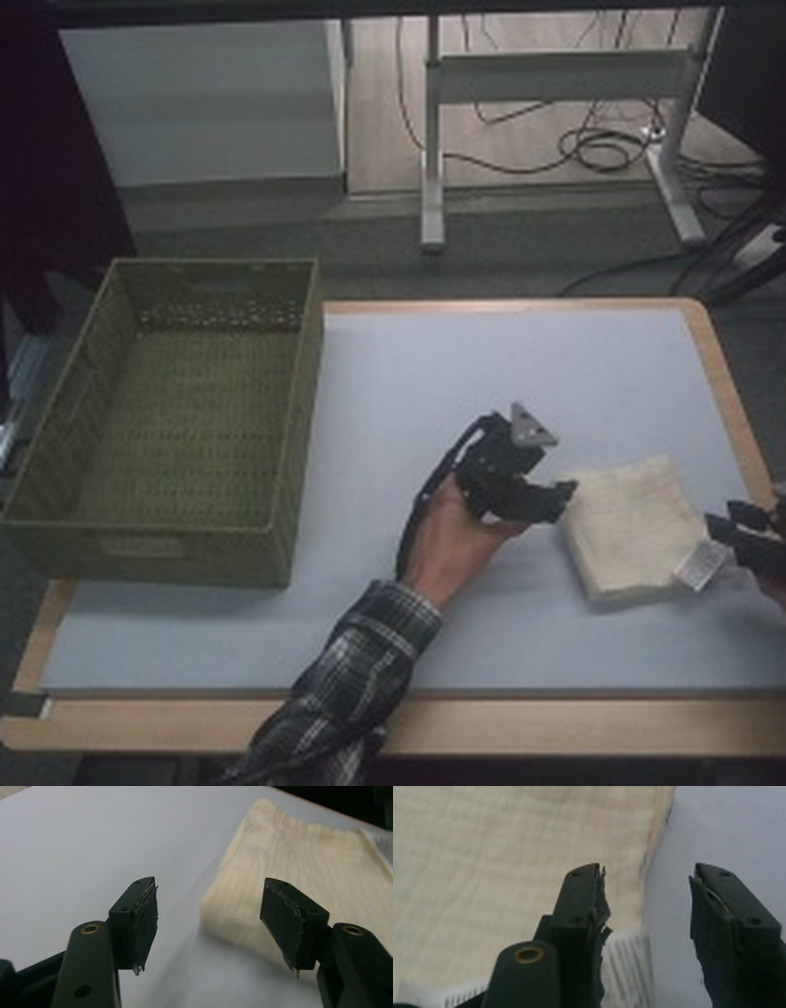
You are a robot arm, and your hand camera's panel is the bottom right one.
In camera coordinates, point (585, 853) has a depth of 17.6 cm.
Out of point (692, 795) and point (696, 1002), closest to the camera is point (696, 1002).
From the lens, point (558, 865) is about 17.4 cm away.
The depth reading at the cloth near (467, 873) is 17.9 cm.
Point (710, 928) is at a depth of 8.6 cm.
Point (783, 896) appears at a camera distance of 16.5 cm.
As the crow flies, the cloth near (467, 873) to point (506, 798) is 4.8 cm.
